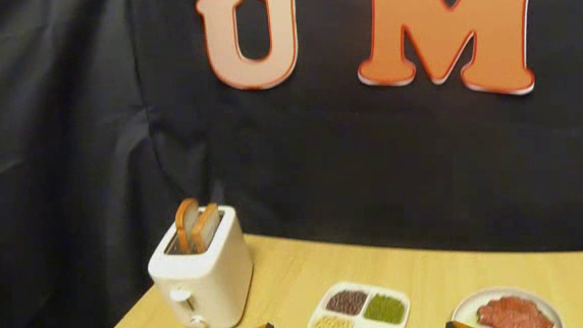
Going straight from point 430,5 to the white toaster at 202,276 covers 67.2 cm.
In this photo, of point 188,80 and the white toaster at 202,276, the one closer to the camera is the white toaster at 202,276.
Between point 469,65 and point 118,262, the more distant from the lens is point 118,262.
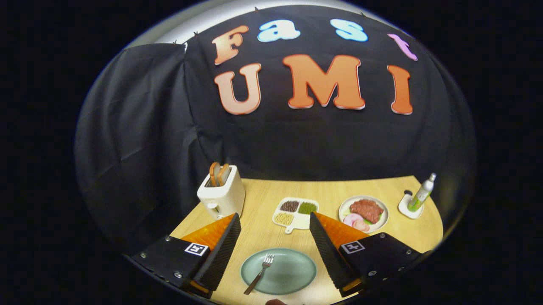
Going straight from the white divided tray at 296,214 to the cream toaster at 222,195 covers 28.2 cm.
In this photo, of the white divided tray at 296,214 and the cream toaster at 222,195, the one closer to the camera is the cream toaster.
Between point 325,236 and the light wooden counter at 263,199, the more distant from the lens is the light wooden counter at 263,199.
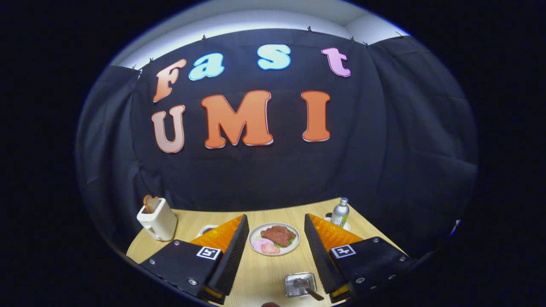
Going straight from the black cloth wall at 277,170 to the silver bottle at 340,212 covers 41.9 cm.
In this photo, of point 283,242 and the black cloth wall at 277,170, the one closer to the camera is point 283,242.
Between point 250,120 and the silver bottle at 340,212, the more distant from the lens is point 250,120.
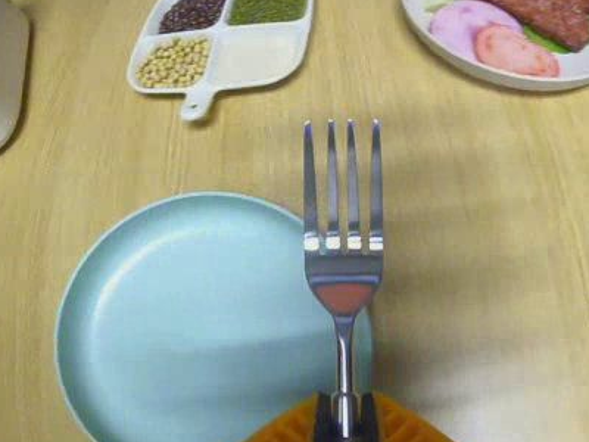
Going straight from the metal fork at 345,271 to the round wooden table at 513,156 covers 21.8 cm.
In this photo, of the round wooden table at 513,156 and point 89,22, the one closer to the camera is the round wooden table at 513,156.
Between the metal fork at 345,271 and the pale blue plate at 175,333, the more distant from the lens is the pale blue plate.
